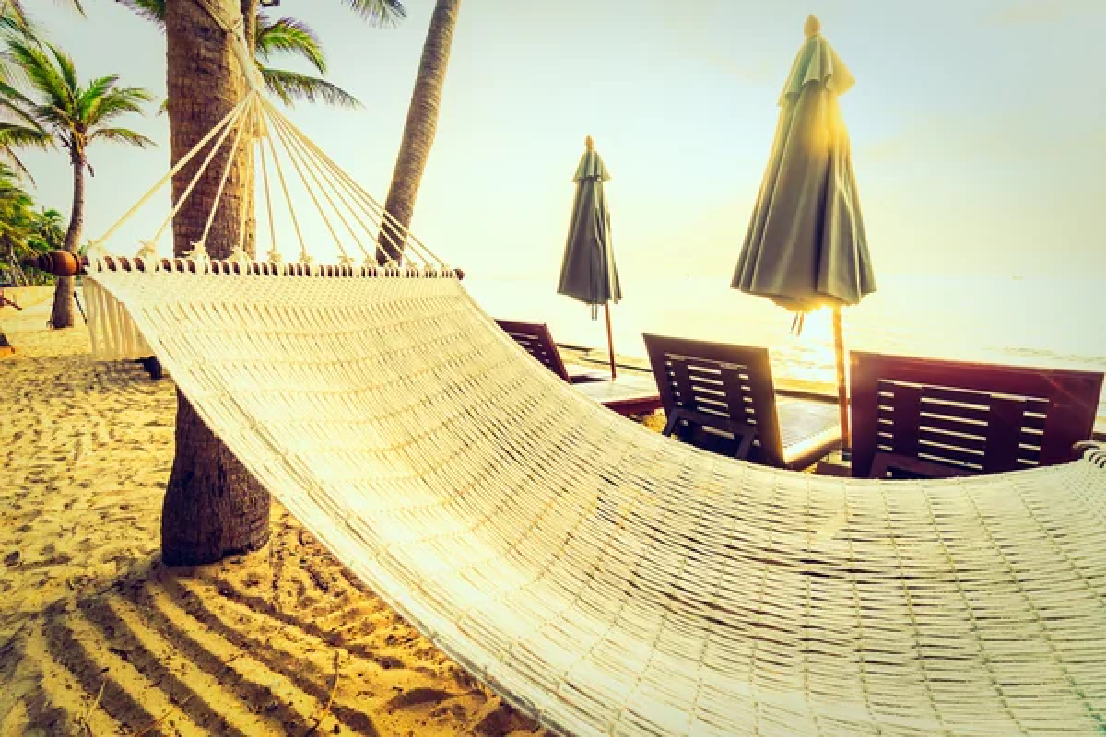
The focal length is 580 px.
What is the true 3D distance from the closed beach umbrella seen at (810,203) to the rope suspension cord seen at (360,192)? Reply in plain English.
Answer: The distance is about 1.7 metres.
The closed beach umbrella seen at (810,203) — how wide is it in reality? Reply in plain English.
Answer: Maybe 0.4 metres.
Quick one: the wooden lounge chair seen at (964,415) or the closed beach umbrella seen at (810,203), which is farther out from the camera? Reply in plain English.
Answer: My answer is the closed beach umbrella.
